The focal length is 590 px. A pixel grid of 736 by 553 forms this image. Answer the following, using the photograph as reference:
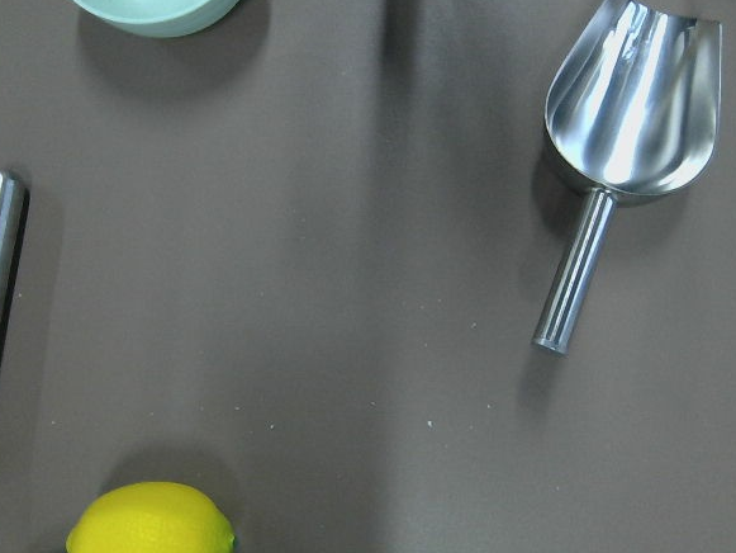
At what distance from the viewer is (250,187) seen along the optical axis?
0.382 metres

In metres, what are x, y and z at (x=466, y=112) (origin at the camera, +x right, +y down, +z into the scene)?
(0.064, -0.106, 0.377)

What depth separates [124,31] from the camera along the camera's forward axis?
1.209 feet

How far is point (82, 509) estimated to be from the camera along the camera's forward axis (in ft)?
1.199

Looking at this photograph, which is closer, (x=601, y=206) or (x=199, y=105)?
(x=601, y=206)

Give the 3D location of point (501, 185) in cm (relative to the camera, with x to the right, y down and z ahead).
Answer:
(8.4, -5.7, 37.0)

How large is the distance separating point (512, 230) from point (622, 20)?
145 mm

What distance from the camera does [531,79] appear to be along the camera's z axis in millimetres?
376

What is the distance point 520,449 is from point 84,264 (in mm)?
300

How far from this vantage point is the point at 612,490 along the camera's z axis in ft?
1.129

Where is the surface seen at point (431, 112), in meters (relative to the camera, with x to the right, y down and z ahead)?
(0.041, -0.107, 0.379)

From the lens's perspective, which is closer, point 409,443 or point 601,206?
point 601,206

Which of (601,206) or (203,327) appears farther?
(203,327)

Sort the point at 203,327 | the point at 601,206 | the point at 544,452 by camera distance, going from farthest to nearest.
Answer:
the point at 203,327 > the point at 544,452 > the point at 601,206

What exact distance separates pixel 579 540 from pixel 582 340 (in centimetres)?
11.6

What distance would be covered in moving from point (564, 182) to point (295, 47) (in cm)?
19.7

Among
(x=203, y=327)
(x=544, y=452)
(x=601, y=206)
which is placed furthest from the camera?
(x=203, y=327)

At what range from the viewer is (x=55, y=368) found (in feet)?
1.238

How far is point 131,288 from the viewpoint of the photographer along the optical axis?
380mm

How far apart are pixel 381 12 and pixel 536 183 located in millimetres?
154

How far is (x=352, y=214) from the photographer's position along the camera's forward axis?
1.228ft

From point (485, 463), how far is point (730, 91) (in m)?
0.277

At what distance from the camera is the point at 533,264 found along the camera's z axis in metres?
0.362
